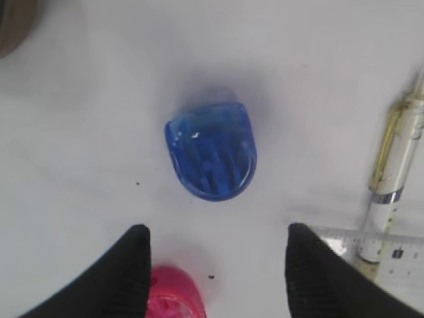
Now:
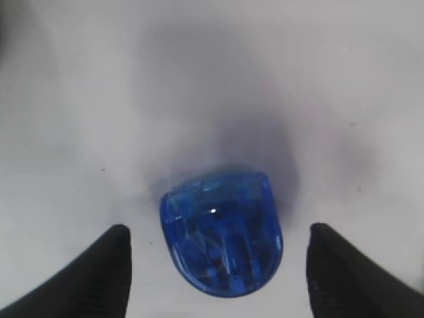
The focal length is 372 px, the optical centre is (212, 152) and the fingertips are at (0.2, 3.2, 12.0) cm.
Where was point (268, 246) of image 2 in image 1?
[246, 157]
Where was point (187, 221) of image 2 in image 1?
[185, 141]
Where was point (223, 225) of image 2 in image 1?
[212, 142]
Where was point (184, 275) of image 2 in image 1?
[184, 184]
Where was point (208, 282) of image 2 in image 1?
[202, 187]
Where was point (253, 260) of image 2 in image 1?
[235, 169]
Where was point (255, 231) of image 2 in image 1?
[236, 145]
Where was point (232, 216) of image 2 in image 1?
[219, 134]
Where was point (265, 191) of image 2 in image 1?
[243, 114]
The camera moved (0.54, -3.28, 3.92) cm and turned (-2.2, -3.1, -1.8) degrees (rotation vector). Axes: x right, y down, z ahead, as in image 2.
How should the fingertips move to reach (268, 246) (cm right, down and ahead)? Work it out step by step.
Same point in image 1: (246, 157)
Lens distortion: small
Without the rotation = (246, 157) rotated by (2.2, 3.1, 1.8) degrees = (266, 144)
Disparity in y = 144 - 246 = -102 px
Pixels from centre = 144 - 152 = -8 px
Depth = (focal length * move down - pixels from centre * move ahead) / disparity = (372 * (-3.28) - (-8) * 3.92) / (-102) = (-1220.16 - (-31.36)) / (-102) = -1188.8 / (-102) = 11.7 cm
Right of the camera = (x - centre x) * depth / focal length = (268 - 212) * 11.7 / 372 = 1.8 cm
Down from the camera = (y - centre y) * depth / focal length = (246 - 152) * 11.7 / 372 = 3.0 cm
Offset = (right, down, depth) - fingertips = (1.8, 3.0, 11.7) - (0.2, 3.2, 12.0) = (1.6, -0.2, -0.3) cm
Between the fingers? yes
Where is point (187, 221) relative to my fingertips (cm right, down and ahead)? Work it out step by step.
Same point in image 1: (185, 141)
Lens distortion: small
Without the rotation = (185, 141) rotated by (2.2, 3.1, 1.8) degrees = (206, 126)
Disparity in y = 126 - 221 = -95 px
Pixels from centre = 126 - 152 = -26 px
Depth = (focal length * move down - pixels from centre * move ahead) / disparity = (372 * (-3.28) - (-26) * 3.92) / (-95) = (-1220.16 - (-101.92)) / (-95) = -1118.24 / (-95) = 11.8 cm
Right of the camera = (x - centre x) * depth / focal length = (187 - 212) * 11.8 / 372 = -0.8 cm
Down from the camera = (y - centre y) * depth / focal length = (221 - 152) * 11.8 / 372 = 2.2 cm
Offset = (right, down, depth) - fingertips = (-0.8, 2.2, 11.8) - (0.2, 3.2, 12.0) = (-1.0, -1.0, -0.2) cm
Between the fingers? maybe
